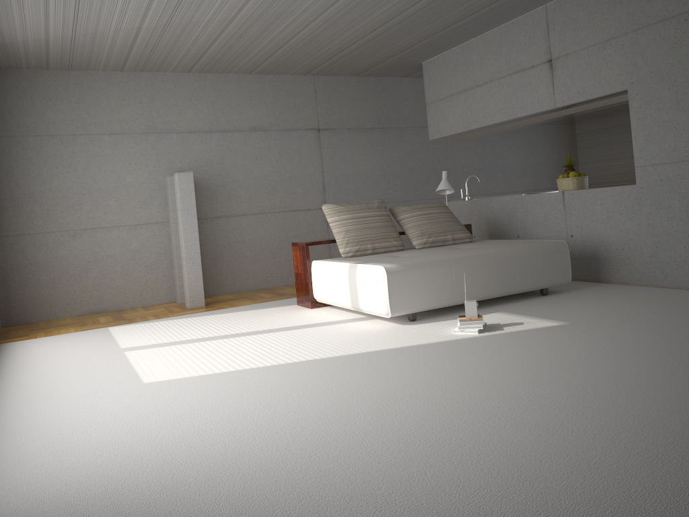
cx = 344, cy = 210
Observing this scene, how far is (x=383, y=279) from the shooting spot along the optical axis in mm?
5015

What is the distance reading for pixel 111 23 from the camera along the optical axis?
6.07 meters

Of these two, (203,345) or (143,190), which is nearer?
(203,345)

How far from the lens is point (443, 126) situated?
865cm

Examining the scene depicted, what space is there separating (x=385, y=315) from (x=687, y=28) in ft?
12.2

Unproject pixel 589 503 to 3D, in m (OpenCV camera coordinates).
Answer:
(0.79, 0.94, 1.91)

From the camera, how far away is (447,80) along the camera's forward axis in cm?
848

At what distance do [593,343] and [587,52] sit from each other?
363cm

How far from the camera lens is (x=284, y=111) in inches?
352

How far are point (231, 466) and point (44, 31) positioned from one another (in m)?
5.36

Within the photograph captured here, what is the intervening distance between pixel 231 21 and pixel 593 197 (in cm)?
431

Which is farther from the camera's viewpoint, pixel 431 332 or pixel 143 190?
pixel 143 190

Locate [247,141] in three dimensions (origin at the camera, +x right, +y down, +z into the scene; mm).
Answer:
(-1405, -1016, 8656)

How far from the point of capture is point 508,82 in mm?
7392

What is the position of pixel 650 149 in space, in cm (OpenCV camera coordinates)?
(296, -59, 574)

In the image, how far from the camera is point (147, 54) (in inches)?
286

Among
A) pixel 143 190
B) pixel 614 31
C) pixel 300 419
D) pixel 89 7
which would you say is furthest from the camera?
pixel 143 190

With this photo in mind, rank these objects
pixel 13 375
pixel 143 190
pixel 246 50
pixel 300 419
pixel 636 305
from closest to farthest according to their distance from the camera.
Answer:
1. pixel 300 419
2. pixel 13 375
3. pixel 636 305
4. pixel 246 50
5. pixel 143 190

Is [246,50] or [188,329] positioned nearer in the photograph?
[188,329]

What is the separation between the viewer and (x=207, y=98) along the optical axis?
8.42m

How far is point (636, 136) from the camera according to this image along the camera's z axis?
5.86m

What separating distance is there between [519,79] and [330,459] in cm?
586

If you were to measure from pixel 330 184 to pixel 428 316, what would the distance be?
13.7ft
